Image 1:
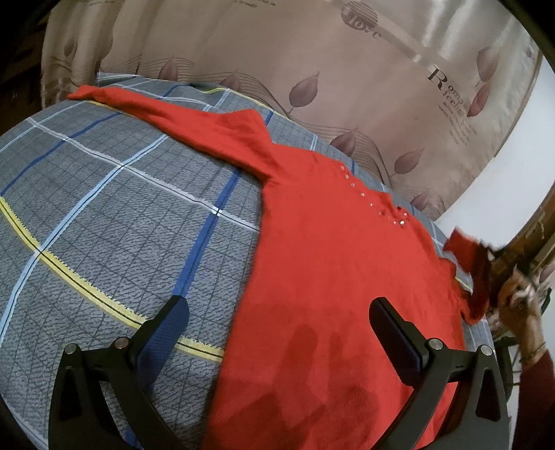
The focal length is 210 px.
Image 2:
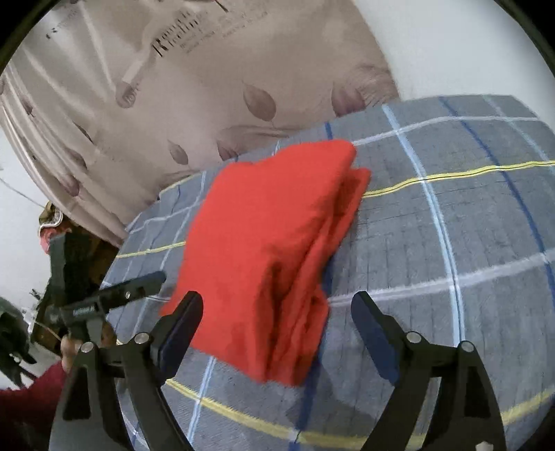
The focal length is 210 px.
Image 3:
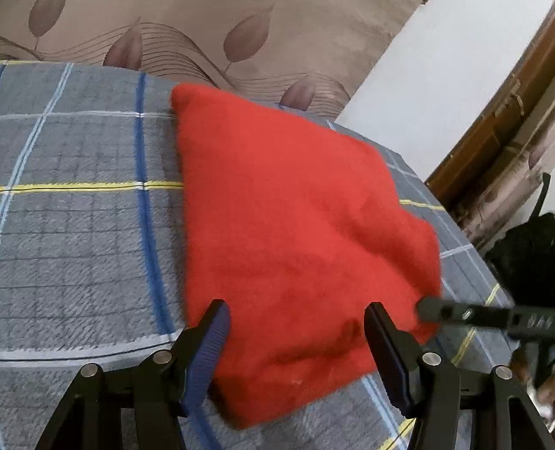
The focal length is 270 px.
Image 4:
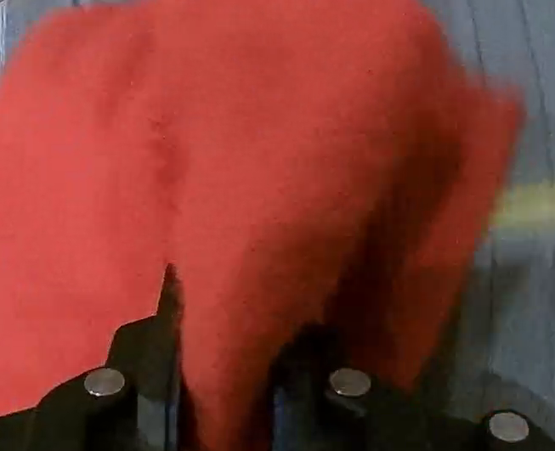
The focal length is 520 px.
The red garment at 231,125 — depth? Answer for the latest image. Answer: About 11.0 centimetres
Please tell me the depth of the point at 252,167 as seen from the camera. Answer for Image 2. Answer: About 24.7 centimetres
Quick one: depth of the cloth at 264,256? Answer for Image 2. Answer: About 16.1 centimetres
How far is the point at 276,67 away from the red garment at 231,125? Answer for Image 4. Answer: About 1.7 centimetres
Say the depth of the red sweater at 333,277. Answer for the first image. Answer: About 18.2 centimetres
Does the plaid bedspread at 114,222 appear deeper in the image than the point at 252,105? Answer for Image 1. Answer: No
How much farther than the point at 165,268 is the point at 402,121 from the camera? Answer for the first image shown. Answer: About 23.6 centimetres
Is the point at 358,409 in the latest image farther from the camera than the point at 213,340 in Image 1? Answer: No
